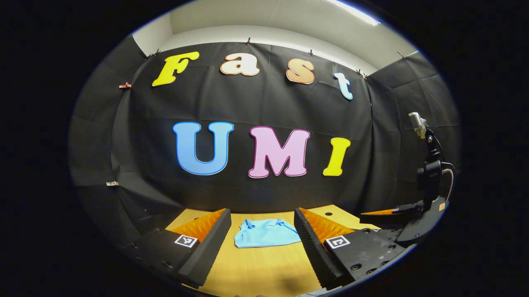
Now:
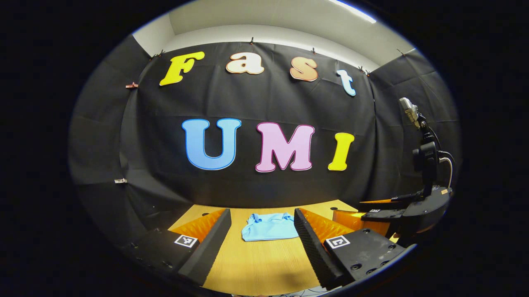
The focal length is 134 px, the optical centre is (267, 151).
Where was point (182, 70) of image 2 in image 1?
[176, 70]
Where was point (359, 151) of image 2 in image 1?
[355, 156]
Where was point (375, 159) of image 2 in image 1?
[370, 164]
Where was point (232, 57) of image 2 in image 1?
[227, 57]
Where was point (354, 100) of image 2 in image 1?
[351, 104]
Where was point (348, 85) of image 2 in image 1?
[345, 88]
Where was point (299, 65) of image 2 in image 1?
[296, 67]
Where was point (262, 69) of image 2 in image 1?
[257, 71]
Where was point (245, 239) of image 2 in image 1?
[238, 245]
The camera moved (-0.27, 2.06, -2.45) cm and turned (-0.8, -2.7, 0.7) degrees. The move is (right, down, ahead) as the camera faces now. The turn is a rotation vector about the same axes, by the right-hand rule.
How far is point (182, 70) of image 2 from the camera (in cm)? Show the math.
In image 1: (176, 70)
Lens distortion: too large to triangulate
Depth by eye ≈ 60.0 cm
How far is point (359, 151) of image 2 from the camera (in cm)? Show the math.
In image 1: (355, 156)
Lens distortion: too large to triangulate
Depth by eye ≈ 79.4 cm
